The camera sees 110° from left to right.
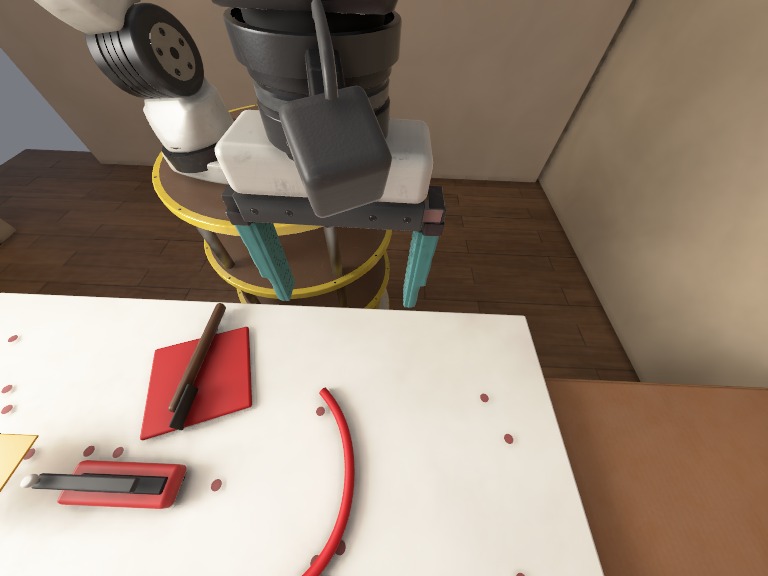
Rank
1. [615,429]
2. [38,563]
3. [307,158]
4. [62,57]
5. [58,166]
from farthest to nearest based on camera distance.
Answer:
[58,166] → [62,57] → [615,429] → [38,563] → [307,158]

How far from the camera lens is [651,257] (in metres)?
1.233

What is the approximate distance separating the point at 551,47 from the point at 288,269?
2082 millimetres

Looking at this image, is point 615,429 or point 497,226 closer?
point 615,429

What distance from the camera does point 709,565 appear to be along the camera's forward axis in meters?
0.421

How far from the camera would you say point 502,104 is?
1.738m

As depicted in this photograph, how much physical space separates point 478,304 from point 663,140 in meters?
1.075

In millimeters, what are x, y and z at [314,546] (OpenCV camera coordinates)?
(-100, 371, 389)

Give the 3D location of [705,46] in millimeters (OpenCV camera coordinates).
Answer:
(1251, -940, 1055)

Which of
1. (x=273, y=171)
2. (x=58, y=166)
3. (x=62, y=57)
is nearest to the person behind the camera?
(x=273, y=171)

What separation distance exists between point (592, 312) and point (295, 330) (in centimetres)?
160.2

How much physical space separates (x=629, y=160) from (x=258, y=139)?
1880 mm

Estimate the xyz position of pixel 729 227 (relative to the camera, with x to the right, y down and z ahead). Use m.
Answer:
(1.219, -0.213, 0.957)

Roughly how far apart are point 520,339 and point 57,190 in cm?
312.6

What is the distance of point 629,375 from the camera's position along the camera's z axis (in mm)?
1281

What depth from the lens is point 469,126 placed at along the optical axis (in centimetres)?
185.1

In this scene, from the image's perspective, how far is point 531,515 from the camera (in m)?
0.415

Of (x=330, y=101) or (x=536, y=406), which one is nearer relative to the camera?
(x=330, y=101)

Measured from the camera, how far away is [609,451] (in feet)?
1.666

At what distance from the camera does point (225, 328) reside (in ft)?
1.918

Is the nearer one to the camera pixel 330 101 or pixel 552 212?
pixel 330 101

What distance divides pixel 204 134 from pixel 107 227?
191.7cm

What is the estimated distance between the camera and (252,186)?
148mm
